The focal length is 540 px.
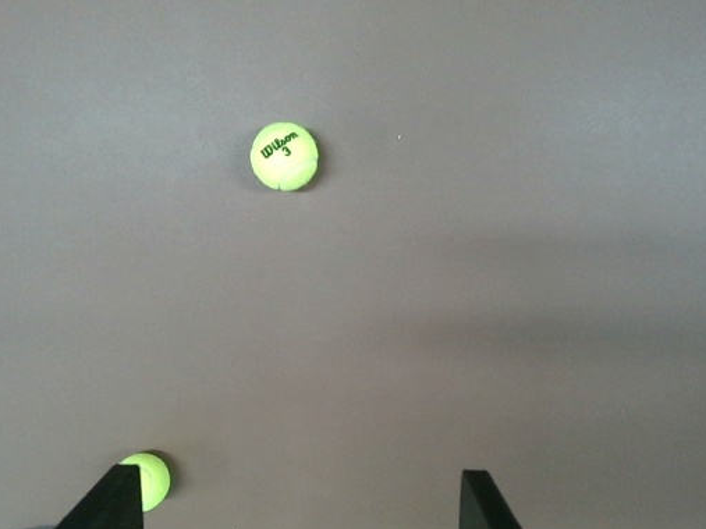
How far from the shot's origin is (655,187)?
60.3 centimetres

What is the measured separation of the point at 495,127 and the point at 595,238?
0.552 feet

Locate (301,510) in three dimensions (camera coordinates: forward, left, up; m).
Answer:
(0.668, 0.066, -0.314)

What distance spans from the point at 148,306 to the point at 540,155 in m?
0.477

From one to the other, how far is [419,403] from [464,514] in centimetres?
49.6

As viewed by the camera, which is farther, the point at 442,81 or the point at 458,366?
the point at 458,366

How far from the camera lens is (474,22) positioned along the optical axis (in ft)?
1.896

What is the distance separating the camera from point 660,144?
23.46 inches

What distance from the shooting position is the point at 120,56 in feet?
1.917

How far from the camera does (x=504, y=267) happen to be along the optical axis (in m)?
0.618

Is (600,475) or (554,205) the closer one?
(554,205)

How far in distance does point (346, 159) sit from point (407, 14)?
0.525ft

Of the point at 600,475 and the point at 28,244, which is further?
the point at 600,475

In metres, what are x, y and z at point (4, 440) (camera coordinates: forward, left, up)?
(0.656, 0.444, -0.224)

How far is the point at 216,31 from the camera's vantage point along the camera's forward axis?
580mm

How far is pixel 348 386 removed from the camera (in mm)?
641

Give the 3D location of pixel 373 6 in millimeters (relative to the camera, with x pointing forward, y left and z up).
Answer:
(576, -21, 268)

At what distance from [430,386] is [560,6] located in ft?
1.423

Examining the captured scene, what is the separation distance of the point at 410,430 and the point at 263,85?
1.420 feet

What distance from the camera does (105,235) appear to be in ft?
2.018

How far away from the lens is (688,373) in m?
0.636
